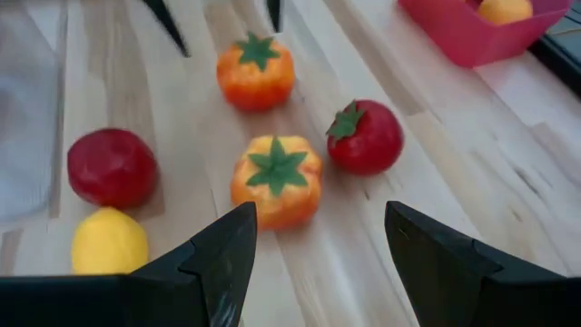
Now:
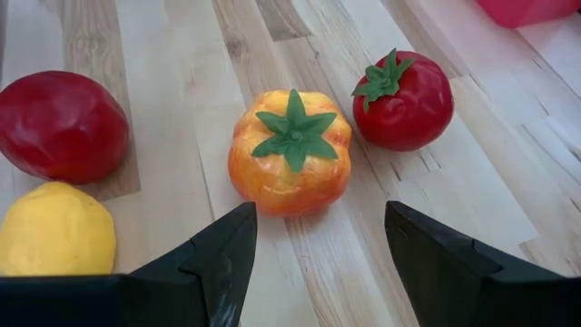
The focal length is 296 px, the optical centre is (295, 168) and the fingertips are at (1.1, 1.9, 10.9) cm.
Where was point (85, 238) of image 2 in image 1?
[128, 249]
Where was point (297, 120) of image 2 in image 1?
[278, 158]
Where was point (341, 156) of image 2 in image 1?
[312, 183]
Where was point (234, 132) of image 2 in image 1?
[235, 167]
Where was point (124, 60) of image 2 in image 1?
[152, 112]
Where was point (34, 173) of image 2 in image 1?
[92, 202]
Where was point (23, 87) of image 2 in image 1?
[87, 142]
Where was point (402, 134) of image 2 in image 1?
[364, 164]
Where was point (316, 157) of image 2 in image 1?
[292, 184]
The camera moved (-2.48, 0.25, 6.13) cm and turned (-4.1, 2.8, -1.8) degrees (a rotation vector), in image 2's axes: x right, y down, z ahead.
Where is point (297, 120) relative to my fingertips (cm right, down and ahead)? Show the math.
Match in image 1: (278, 158)
Lens distortion: small
Corrected for the turn = (278, 158) rotated by (4.1, -2.8, 1.8) degrees = (264, 136)
Parallax in x = 264 - 297 = -33 px
Pixels from centre = 264 - 295 = -31 px
Depth = (focal length × move right - pixels from centre × move ahead) / parallax = (296 × (-2.48) - (-31) × 6.13) / (-33) = (-734.08 - (-190.03)) / (-33) = -544.05 / (-33) = 16.5 cm
Right of the camera = (x - centre x) × depth / focal length = (297 - 295) × 16.5 / 296 = 0.1 cm
Down from the camera = (y - centre y) × depth / focal length = (120 - 168) × 16.5 / 296 = -2.7 cm
From the fingertips = (right, down, depth) - fingertips = (0.1, -2.7, 16.5) - (1.1, 1.9, 10.9) = (-1.0, -4.6, 5.6) cm
Is that point where the fingertips would close? no
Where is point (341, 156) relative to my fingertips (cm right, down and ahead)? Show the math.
Match in image 1: (312, 183)
Lens distortion: small
Corrected for the turn = (312, 183) rotated by (4.1, -2.8, 1.8) degrees = (297, 162)
Parallax in x = 297 - 341 = -44 px
Pixels from centre = 297 - 295 = 2 px
Depth = (focal length × move right - pixels from centre × move ahead) / parallax = (296 × (-2.48) - 2 × 6.13) / (-44) = (-734.08 - 12.26) / (-44) = -746.34 / (-44) = 17.0 cm
Right of the camera = (x - centre x) × depth / focal length = (341 - 295) × 17.0 / 296 = 2.6 cm
Down from the camera = (y - centre y) × depth / focal length = (156 - 168) × 17.0 / 296 = -0.7 cm
From the fingertips = (right, down, depth) - fingertips = (2.6, -0.7, 17.0) - (1.1, 1.9, 10.9) = (1.5, -2.6, 6.1) cm
Is that point where the fingertips would close? no
